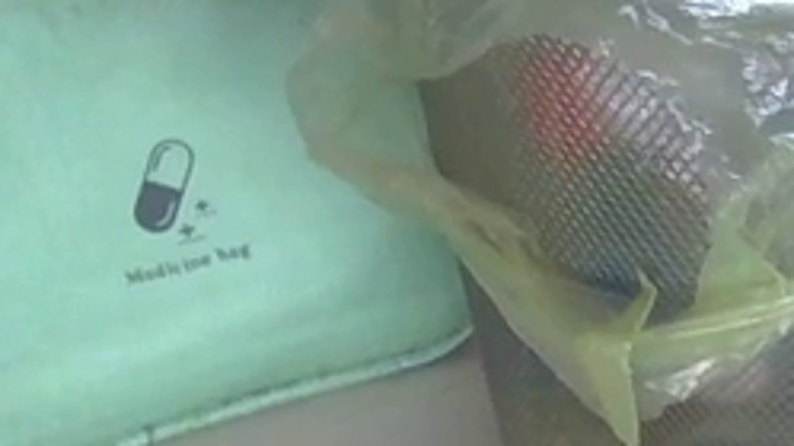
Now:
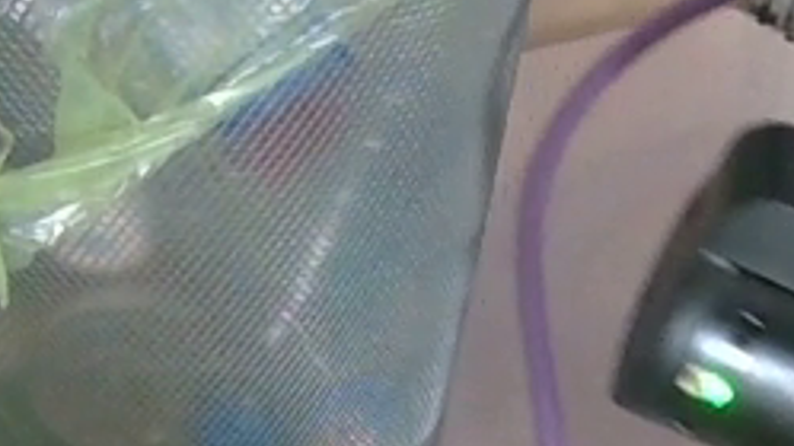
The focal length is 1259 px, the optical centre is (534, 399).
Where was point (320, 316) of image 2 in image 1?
out of view
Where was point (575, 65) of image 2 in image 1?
out of view
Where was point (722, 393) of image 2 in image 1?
moved
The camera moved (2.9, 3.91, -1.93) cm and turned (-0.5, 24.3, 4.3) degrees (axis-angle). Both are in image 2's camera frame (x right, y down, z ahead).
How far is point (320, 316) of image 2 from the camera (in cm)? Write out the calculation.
In image 1: out of view, so can't triangulate
Estimated depth ≈ 40.1 cm
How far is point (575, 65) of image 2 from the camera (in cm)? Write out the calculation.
In image 1: out of view, so can't triangulate
Estimated depth ≈ 82.2 cm
